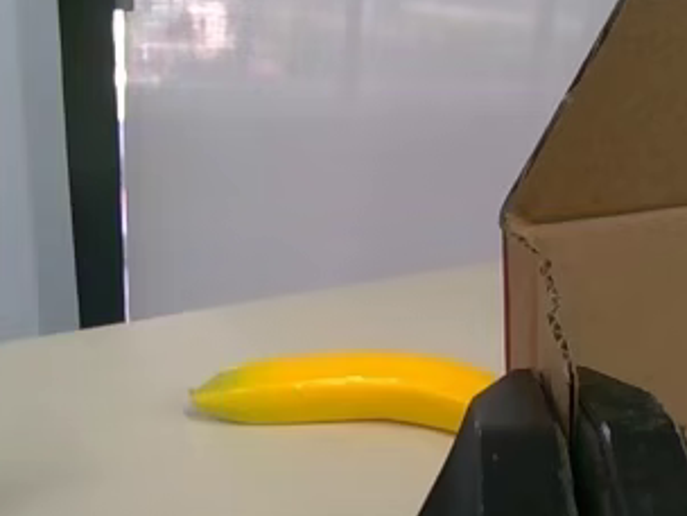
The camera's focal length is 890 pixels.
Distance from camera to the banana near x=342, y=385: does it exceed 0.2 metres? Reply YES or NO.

YES

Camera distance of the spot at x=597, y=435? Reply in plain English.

That's 0.073 metres.

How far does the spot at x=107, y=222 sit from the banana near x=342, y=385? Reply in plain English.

It comes to 0.335 metres.

